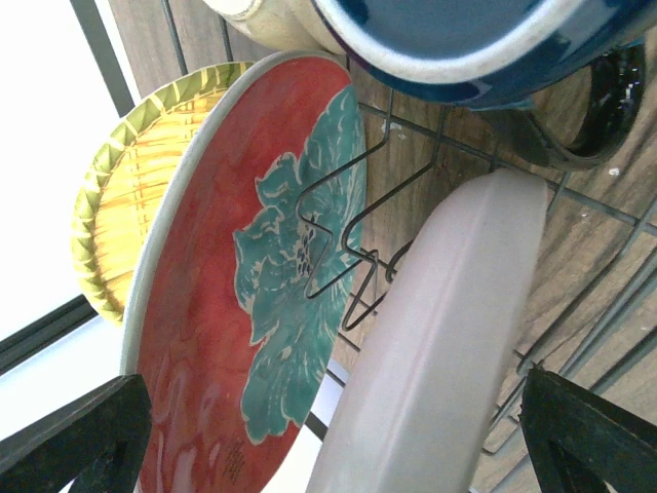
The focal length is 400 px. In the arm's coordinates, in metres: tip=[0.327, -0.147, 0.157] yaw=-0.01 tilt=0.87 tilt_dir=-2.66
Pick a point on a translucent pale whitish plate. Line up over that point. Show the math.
Translucent pale whitish plate: pixel (442, 349)
Where the gripper would land: (587, 154)
Gap right in the image ≈ 0.015 m (measured in the arm's xy plane; from this camera angle, the point appears left of the landing spot)
Gap up in the image ≈ 0.018 m (measured in the arm's xy plane; from this camera angle, the point appears below the landing spot)
Image right, in the arm's axes = (cos(yaw), sin(yaw)) = (cos(-0.01), sin(-0.01)) = (1.000, -0.010)
Image up, in the arm's axes = (-sin(yaw), cos(yaw)) = (0.010, 1.000)
Move = gap right × image right + gap up × image up = 0.015 × (1.000, -0.010) + 0.018 × (0.010, 1.000) = (0.015, 0.018) m
Target = tip + move = (0.327, -0.147) + (0.015, 0.018) = (0.342, -0.129) m
Length of the move = √(0.015² + 0.018²) = 0.023 m
Lined up before moving (within 0.02 m)? 0.023 ≥ 0.02, so no
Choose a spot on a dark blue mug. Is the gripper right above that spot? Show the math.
Dark blue mug: pixel (462, 41)
Where the gripper would land: (587, 154)
Gap right in the image ≈ -0.010 m
Gap up in the image ≈ 0.066 m
Image right, in the arm's axes = (cos(yaw), sin(yaw)) = (cos(-0.01), sin(-0.01)) = (1.000, -0.010)
Image up, in the arm's axes = (-sin(yaw), cos(yaw)) = (0.010, 1.000)
Move = gap right × image right + gap up × image up = -0.010 × (1.000, -0.010) + 0.066 × (0.010, 1.000) = (-0.009, 0.066) m
Target = tip + move = (0.327, -0.147) + (-0.009, 0.066) = (0.318, -0.081) m
Length of the move = √((-0.009)² + 0.066²) = 0.067 m
Lined up (within 0.02 m)? 0.067 ≥ 0.02, so no
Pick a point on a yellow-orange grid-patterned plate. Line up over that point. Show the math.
Yellow-orange grid-patterned plate: pixel (118, 232)
Where the gripper would land: (587, 154)
Gap right in the image ≈ -0.146 m
Gap up in the image ≈ -0.040 m
Image right, in the arm's axes = (cos(yaw), sin(yaw)) = (cos(-0.01), sin(-0.01)) = (1.000, -0.010)
Image up, in the arm's axes = (-sin(yaw), cos(yaw)) = (0.010, 1.000)
Move = gap right × image right + gap up × image up = -0.146 × (1.000, -0.010) + (-0.040) × (0.010, 1.000) = (-0.146, -0.039) m
Target = tip + move = (0.327, -0.147) + (-0.146, -0.039) = (0.181, -0.186) m
Length of the move = √((-0.146)² + (-0.039)²) = 0.151 m
Lined up before moving (within 0.02 m)? 0.151 ≥ 0.02, so no
